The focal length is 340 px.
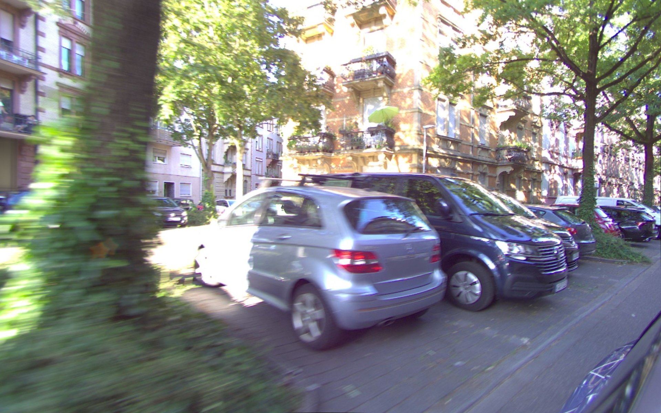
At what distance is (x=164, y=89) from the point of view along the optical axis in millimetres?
2530

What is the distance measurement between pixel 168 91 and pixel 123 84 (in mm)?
324

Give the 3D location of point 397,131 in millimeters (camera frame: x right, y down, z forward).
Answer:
(3518, -3356, 16788)

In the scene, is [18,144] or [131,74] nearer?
[131,74]

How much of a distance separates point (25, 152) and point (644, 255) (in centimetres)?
2910

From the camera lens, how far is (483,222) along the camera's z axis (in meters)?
4.69

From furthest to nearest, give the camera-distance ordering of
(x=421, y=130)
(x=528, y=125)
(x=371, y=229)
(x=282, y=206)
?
(x=528, y=125), (x=421, y=130), (x=282, y=206), (x=371, y=229)

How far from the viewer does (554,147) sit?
1133 inches

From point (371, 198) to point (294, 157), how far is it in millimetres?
15882

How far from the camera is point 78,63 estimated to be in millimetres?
2079

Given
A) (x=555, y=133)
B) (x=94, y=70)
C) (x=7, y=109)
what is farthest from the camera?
(x=555, y=133)

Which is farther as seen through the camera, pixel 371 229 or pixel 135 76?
pixel 371 229

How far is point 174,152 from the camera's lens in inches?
1304

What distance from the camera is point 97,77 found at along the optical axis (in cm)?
212

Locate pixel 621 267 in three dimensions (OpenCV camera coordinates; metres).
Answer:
(7.02, 1.48, 8.11)

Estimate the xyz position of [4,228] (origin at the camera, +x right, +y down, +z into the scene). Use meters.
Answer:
(-1.85, 0.14, 1.96)

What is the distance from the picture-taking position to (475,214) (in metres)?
4.83

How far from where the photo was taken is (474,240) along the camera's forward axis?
473 centimetres

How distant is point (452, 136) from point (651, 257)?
1027 centimetres

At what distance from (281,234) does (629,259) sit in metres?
9.87

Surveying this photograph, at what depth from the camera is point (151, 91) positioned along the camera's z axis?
7.71ft

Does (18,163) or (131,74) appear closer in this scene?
(131,74)

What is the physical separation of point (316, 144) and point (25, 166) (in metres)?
17.8
